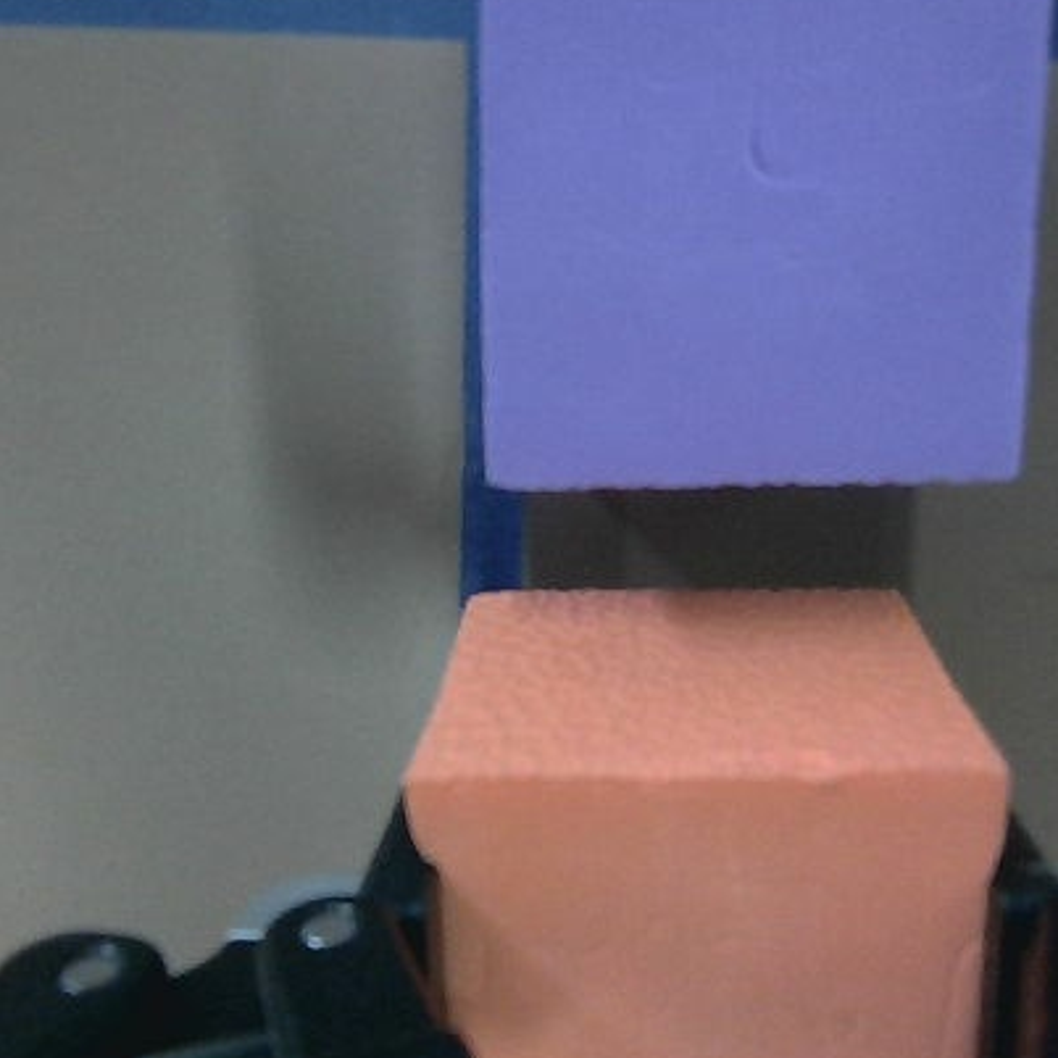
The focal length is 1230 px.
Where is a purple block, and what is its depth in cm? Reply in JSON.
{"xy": [761, 111], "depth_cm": 12.7}
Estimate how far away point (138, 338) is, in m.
0.195
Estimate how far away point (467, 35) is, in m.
0.186
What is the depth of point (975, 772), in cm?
12.2
